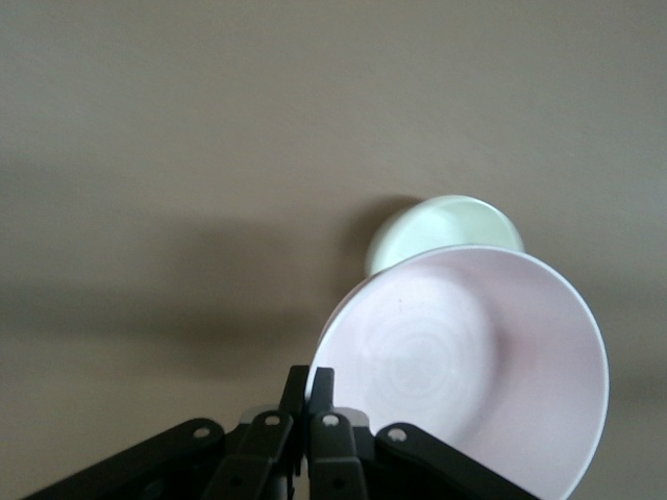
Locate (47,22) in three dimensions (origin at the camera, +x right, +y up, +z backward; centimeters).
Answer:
(-16.9, 13.6, -23.5)

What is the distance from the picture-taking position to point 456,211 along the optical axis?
1.006 feet

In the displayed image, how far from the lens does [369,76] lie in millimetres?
290

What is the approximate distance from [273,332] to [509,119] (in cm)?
25.4

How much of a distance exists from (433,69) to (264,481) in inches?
11.72

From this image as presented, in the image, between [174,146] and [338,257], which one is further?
[338,257]

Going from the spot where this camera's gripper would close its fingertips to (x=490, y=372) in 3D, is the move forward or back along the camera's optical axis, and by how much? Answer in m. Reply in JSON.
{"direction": "forward", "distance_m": 0.020}

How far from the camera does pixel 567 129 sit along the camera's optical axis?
342 millimetres

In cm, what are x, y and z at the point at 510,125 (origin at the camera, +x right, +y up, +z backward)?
(14.1, 10.5, -32.6)

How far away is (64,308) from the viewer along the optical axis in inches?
10.58

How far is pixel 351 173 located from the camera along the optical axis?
0.987ft

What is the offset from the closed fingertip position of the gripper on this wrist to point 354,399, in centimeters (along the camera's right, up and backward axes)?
(1.8, -0.1, -1.1)

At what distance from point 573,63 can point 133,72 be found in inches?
13.21

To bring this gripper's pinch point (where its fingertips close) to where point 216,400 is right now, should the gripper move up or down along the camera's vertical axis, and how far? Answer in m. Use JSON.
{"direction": "down", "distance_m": 0.050}

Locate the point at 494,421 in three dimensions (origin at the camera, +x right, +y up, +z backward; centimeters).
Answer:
(7.0, -7.4, -17.8)

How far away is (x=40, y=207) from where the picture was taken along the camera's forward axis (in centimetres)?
25.3

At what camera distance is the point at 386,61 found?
29.0 cm

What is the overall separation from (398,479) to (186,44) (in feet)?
0.884

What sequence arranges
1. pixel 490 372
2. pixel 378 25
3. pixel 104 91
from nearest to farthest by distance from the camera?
pixel 490 372, pixel 104 91, pixel 378 25

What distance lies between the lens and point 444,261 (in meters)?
0.163

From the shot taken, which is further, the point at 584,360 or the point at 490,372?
the point at 490,372

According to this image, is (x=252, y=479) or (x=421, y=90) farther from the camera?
(x=421, y=90)

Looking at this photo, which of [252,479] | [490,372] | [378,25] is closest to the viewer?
[252,479]

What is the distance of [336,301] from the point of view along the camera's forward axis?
0.318 meters

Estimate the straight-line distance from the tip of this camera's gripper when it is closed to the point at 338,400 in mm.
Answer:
13

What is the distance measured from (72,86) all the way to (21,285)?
0.131 m

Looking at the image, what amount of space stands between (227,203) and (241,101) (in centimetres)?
6.9
